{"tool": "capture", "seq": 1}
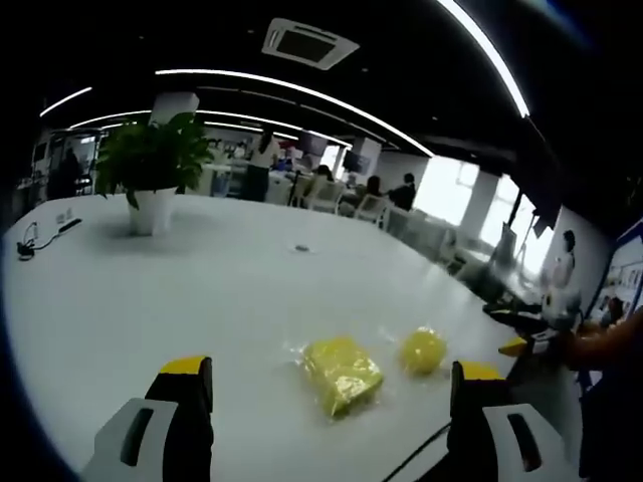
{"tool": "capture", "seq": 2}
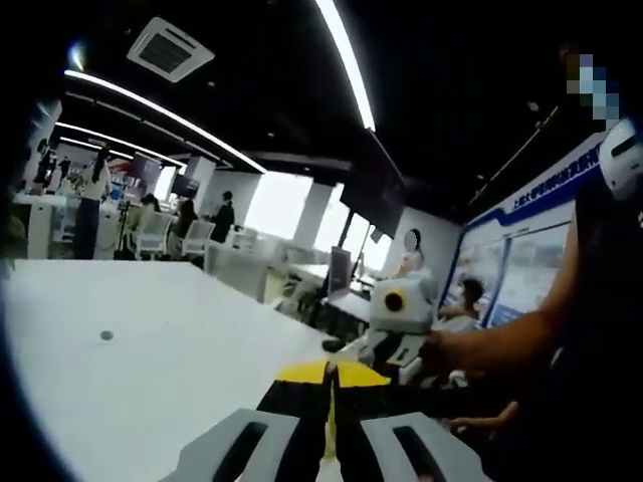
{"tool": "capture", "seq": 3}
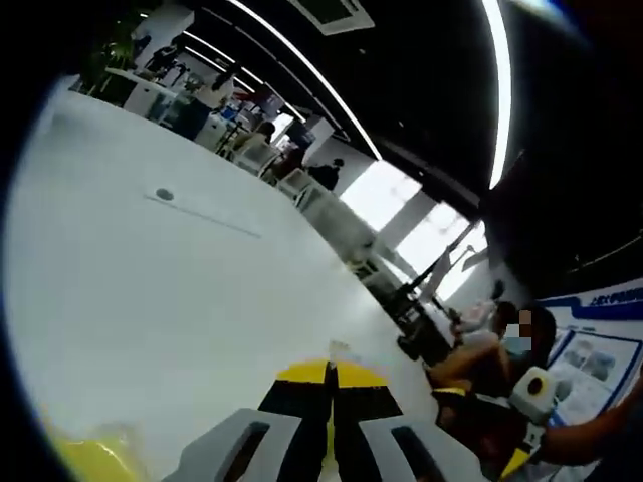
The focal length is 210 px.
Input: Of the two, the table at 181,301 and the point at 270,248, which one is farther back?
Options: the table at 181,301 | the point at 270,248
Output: the point at 270,248
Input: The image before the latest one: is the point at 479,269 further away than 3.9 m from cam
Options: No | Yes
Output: No
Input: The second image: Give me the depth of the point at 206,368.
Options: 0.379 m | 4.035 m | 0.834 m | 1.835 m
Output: 0.379 m
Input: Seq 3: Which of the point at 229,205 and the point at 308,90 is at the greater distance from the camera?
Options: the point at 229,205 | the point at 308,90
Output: the point at 308,90
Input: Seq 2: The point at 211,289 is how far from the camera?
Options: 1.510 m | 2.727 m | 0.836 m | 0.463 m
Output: 0.836 m
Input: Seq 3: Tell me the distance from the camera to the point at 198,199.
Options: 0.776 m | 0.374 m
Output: 0.374 m
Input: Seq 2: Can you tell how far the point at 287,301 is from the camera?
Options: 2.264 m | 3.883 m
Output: 2.264 m
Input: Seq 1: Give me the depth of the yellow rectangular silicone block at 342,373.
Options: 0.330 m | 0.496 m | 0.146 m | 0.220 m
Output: 0.220 m
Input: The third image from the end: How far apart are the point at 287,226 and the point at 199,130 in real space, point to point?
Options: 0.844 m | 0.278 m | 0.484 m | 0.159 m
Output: 0.484 m
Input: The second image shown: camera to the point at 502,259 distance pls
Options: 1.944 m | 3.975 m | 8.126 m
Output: 1.944 m
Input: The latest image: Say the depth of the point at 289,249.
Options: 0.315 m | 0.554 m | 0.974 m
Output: 0.554 m
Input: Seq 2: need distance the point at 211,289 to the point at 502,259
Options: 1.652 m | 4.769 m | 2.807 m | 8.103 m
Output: 2.807 m
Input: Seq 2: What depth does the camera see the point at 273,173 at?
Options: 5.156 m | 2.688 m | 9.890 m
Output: 5.156 m
